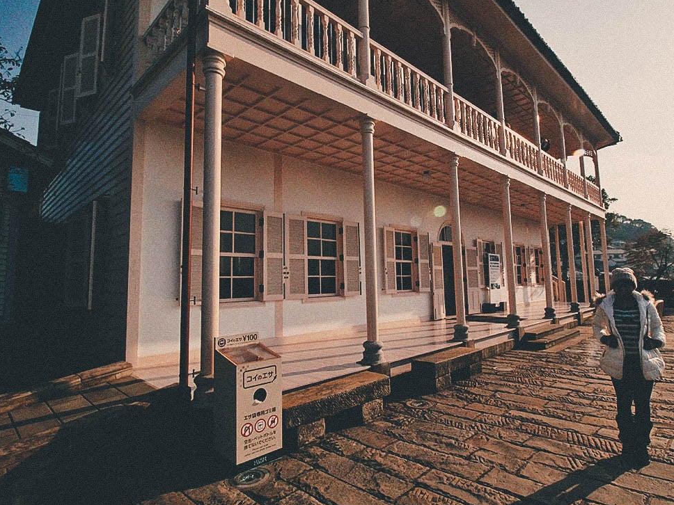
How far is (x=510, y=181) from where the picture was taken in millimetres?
8896

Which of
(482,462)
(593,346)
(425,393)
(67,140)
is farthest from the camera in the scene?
(67,140)

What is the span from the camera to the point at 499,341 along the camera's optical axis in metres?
7.41

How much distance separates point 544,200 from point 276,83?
851 cm

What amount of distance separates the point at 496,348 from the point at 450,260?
395 centimetres

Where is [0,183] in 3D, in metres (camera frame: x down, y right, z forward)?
(-1.60, -7.70, 9.10)

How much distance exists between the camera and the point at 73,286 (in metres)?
7.46

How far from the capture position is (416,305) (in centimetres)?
929

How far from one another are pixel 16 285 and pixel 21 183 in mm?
2453

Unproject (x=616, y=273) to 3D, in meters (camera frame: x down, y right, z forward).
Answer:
(0.18, 2.46, 3.11)

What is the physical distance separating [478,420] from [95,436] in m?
3.52

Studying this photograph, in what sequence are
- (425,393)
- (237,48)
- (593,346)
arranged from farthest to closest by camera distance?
1. (593,346)
2. (425,393)
3. (237,48)

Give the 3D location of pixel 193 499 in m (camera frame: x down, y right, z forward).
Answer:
(1.74, -1.00, 2.71)

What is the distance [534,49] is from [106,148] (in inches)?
374

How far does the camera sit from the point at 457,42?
8514 mm

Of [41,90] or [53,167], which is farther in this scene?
[41,90]

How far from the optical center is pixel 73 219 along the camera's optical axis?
7.69 metres

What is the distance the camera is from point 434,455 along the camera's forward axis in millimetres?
3154

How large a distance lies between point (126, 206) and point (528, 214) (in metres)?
13.6

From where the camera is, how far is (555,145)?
1470cm

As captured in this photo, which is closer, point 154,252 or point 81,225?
point 154,252

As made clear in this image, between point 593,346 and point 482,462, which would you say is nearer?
point 482,462

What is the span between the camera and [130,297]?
517 cm
